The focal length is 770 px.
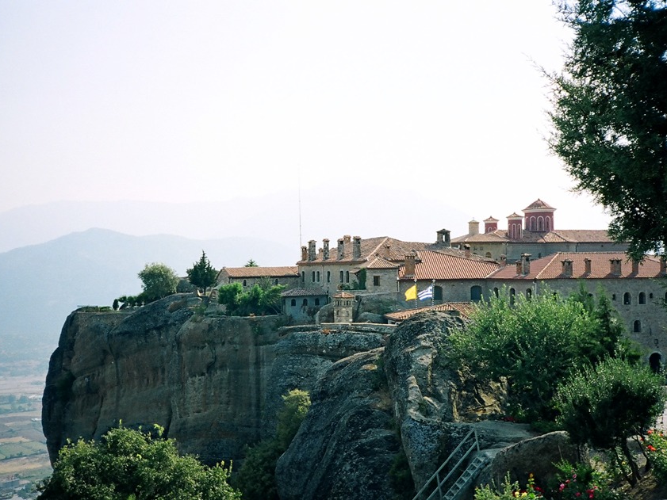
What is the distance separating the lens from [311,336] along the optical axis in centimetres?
5180

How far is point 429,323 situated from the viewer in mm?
29538

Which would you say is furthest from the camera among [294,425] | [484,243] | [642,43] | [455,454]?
[484,243]

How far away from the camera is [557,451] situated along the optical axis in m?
20.7

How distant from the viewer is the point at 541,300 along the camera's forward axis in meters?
29.4

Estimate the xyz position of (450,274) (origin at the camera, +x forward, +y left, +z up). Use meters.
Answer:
(52.71, -7.93, -1.68)

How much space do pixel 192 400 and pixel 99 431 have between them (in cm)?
1139

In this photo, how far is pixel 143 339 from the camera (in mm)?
64534

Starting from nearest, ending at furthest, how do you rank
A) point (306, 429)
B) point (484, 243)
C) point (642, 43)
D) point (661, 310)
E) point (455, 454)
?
point (642, 43) < point (455, 454) < point (306, 429) < point (661, 310) < point (484, 243)

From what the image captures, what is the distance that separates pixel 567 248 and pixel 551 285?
15403 millimetres

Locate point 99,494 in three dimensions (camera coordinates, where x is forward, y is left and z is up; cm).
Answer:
(2362, 718, -750)

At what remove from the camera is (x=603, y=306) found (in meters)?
28.4

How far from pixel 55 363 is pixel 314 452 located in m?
52.1

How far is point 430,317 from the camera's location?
29.9m

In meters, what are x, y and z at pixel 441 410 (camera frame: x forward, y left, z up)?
(25.86, -3.60, -5.35)

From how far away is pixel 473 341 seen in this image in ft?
89.6

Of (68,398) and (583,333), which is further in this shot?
(68,398)

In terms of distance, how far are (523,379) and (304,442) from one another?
9371 millimetres

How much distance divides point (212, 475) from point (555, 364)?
1221 cm

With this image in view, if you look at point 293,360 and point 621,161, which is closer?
point 621,161

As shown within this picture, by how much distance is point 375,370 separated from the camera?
30.5 m

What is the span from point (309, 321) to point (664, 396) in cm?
4005

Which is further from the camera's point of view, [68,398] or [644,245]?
[68,398]
